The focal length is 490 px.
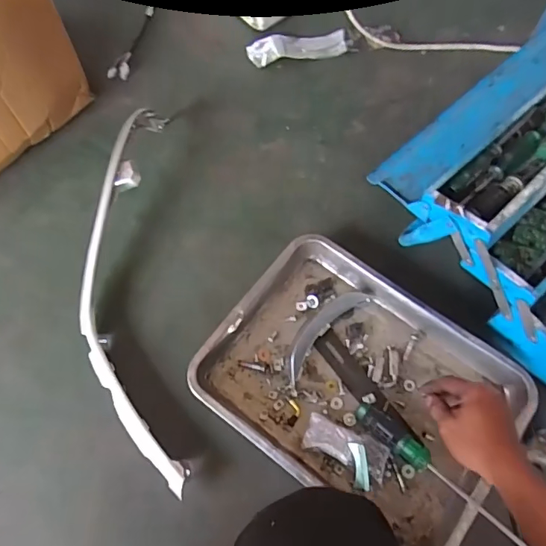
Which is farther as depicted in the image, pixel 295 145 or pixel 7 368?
pixel 295 145

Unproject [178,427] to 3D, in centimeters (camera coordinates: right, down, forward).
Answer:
(-12.6, 20.7, 65.7)

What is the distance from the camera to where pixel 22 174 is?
0.797 m

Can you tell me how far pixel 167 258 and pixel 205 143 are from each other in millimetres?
220

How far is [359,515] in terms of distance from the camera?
0.350 m

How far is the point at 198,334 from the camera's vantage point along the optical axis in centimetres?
72.1

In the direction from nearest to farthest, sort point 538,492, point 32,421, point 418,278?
point 538,492 → point 32,421 → point 418,278

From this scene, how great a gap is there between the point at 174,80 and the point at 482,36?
22.77 inches

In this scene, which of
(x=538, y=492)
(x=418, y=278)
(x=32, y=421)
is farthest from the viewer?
(x=418, y=278)

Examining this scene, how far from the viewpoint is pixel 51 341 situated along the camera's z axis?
700 mm

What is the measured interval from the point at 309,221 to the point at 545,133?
0.354 m

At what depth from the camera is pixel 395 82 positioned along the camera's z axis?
860mm

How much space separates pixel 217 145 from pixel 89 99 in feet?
0.756

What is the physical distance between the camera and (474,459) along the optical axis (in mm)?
489

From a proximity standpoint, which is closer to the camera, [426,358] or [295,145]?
[426,358]

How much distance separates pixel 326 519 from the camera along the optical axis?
0.337 metres

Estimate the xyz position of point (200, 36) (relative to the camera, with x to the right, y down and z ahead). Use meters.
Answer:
(-0.134, -0.438, 0.907)

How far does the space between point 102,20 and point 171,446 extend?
76.1 cm

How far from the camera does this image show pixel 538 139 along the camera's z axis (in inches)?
25.88

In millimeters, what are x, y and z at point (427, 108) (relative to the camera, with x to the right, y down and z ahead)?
(260, -277, 827)

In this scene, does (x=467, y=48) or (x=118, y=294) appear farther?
(x=467, y=48)

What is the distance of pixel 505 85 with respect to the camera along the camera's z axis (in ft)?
2.392

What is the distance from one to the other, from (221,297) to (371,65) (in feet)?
1.652
